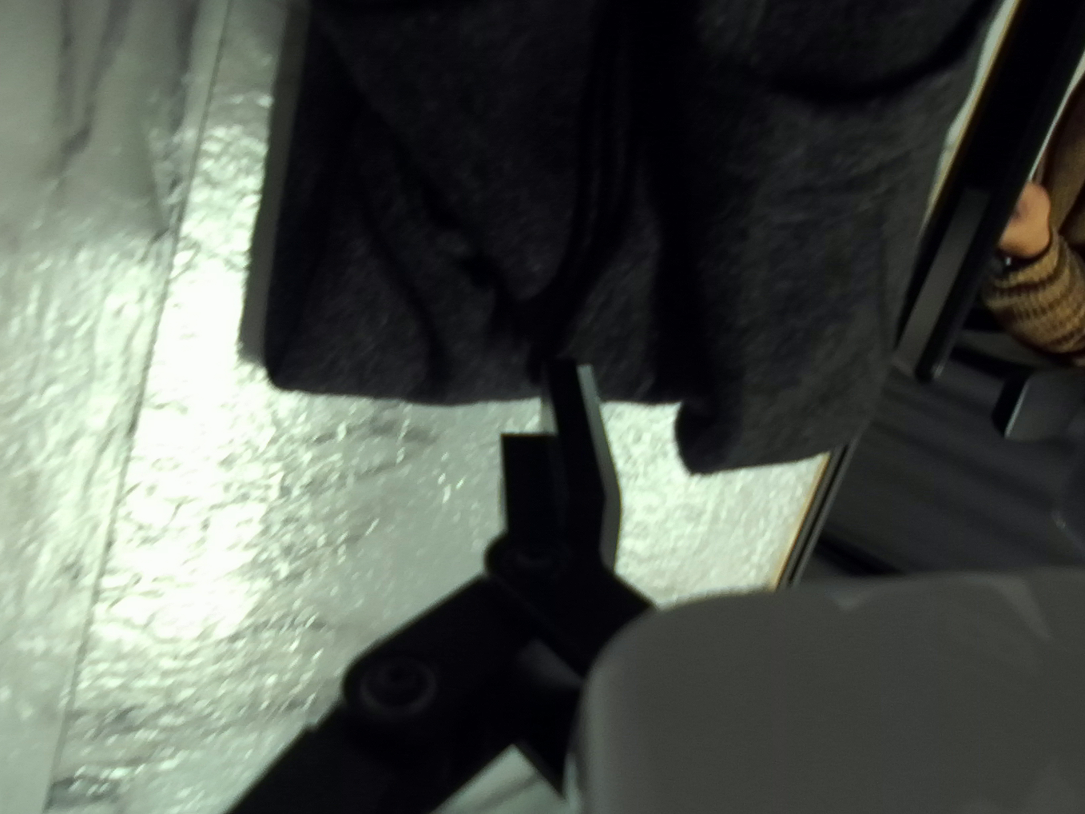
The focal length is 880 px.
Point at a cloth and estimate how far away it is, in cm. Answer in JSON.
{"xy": [618, 137], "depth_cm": 17.5}
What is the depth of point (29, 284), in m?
0.168
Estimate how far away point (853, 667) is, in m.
0.074
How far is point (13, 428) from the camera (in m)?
0.176
